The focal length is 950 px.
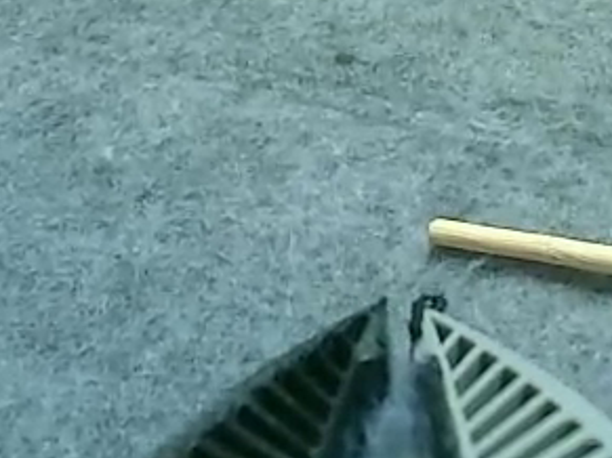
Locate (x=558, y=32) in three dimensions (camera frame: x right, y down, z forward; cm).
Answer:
(6.0, -4.7, 21.8)

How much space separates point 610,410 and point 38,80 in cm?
16.6

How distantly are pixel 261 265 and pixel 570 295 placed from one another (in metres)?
0.067

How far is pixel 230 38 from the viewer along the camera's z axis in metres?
0.245

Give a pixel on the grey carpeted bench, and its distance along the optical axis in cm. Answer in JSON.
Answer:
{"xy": [179, 55], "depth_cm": 24.7}

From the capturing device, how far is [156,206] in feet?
0.741

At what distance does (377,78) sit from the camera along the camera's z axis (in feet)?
0.742

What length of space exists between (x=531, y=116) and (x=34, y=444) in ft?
0.413

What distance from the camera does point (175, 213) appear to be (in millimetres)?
224

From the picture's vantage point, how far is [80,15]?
0.263 m

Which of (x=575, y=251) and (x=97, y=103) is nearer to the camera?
(x=575, y=251)

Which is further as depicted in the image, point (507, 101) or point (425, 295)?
point (507, 101)

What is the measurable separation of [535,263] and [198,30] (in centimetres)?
11.1

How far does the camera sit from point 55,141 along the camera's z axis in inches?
9.59

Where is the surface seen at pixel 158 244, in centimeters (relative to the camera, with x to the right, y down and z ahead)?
(-3.3, 0.3, 22.1)

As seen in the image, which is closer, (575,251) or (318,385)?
(318,385)

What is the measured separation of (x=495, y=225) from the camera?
0.651 ft

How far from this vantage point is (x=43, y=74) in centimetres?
25.6
